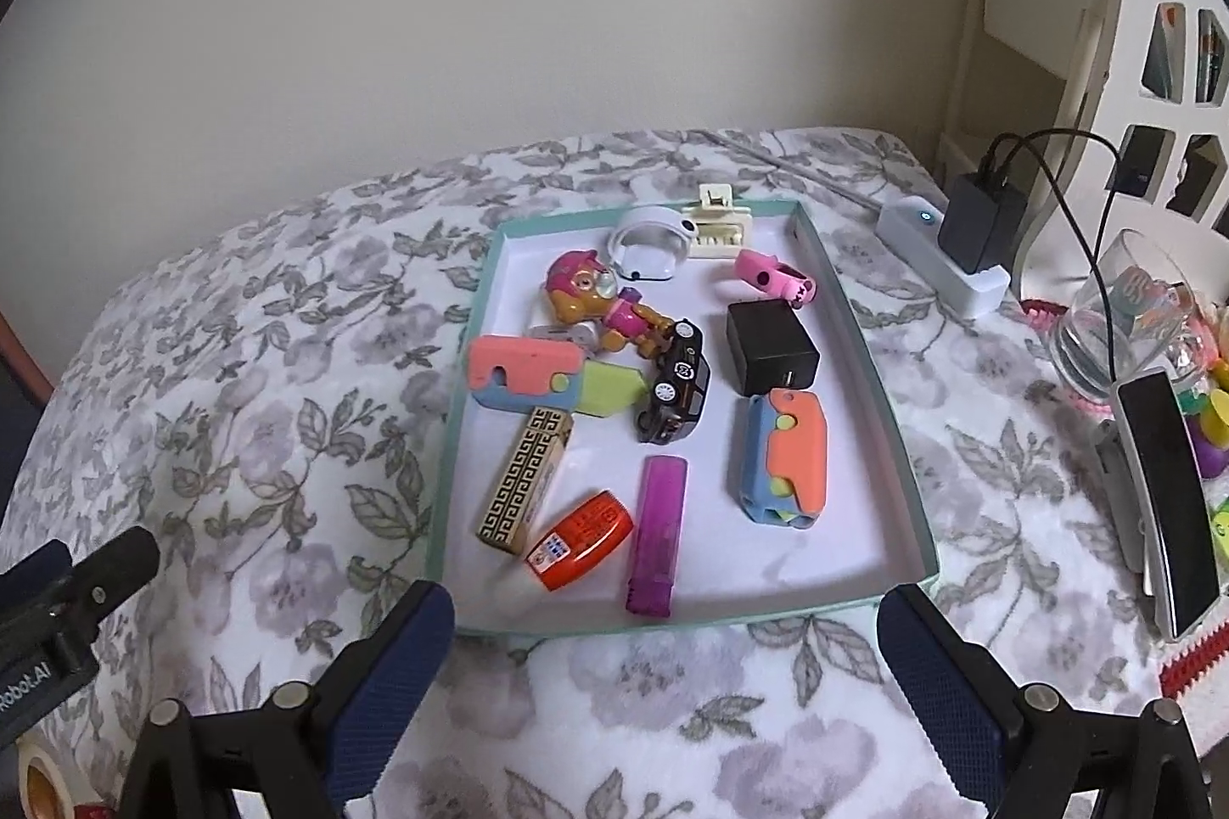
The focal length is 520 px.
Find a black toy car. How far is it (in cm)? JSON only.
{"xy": [673, 407], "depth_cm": 25.5}
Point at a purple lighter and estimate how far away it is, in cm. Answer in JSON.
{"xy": [663, 473], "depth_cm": 26.0}
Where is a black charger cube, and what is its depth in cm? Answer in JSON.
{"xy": [979, 224], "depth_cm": 28.0}
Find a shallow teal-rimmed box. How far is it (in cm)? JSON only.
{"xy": [767, 209], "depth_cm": 36.6}
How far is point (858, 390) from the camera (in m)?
0.287
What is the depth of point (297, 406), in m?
0.317
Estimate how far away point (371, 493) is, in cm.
27.5
